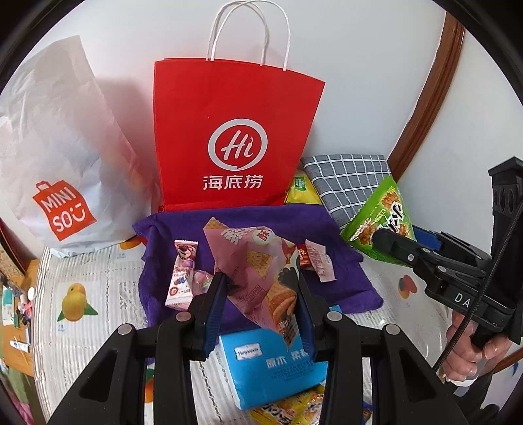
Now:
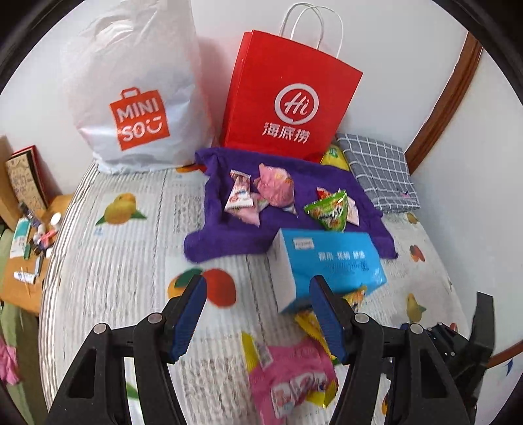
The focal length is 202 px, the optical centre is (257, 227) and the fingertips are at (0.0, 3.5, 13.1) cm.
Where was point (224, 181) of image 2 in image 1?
[166, 258]
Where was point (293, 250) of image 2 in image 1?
[235, 362]
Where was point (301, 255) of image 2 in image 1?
[246, 364]
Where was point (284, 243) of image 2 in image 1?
[225, 354]
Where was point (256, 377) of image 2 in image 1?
out of view
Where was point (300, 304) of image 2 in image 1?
[254, 402]
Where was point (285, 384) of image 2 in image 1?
out of view
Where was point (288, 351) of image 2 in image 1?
out of view
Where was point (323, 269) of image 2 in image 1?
[273, 377]
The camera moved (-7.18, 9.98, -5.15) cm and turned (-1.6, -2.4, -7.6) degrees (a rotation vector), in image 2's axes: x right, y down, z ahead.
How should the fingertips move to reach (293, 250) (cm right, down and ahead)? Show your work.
Same point in image 1: (235, 362)
Lens distortion: too large to triangulate
Depth ≈ 22.2 cm
Right of the camera = (x - centre x) · depth / focal length = (293 - 257) · 22.2 / 202 = 4.0 cm
Down from the camera = (y - centre y) · depth / focal length = (250 - 227) · 22.2 / 202 = 2.5 cm
Offset = (right, down, depth) - fingertips = (4.0, 2.5, 22.2) - (0.0, 3.5, 13.1) = (4.0, -1.0, 9.1) cm
Would the fingertips close on that exact spot? no
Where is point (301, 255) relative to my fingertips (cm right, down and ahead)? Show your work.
Same point in image 1: (246, 364)
Lens distortion: too large to triangulate
Depth ≈ 22.0 cm
Right of the camera = (x - centre x) · depth / focal length = (301 - 257) · 22.0 / 202 = 4.8 cm
Down from the camera = (y - centre y) · depth / focal length = (255 - 227) · 22.0 / 202 = 3.0 cm
Offset = (right, down, depth) - fingertips = (4.8, 3.0, 22.0) - (0.0, 3.5, 13.1) = (4.8, -0.5, 8.9) cm
Would the fingertips close on that exact spot? no
